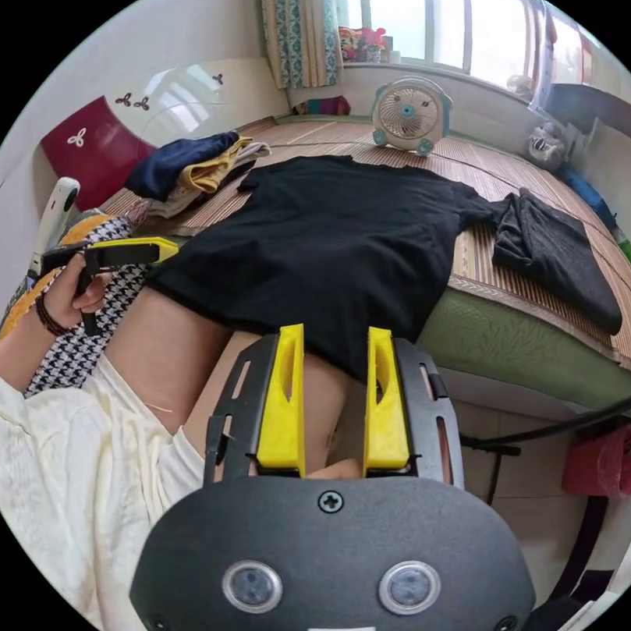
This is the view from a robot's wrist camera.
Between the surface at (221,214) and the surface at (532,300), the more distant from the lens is the surface at (221,214).
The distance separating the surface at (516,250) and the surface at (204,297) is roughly 26 in.
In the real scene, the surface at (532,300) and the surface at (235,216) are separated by 29 in, point to point.
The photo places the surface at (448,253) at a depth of 16 in.
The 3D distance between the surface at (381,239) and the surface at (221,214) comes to 20 in.
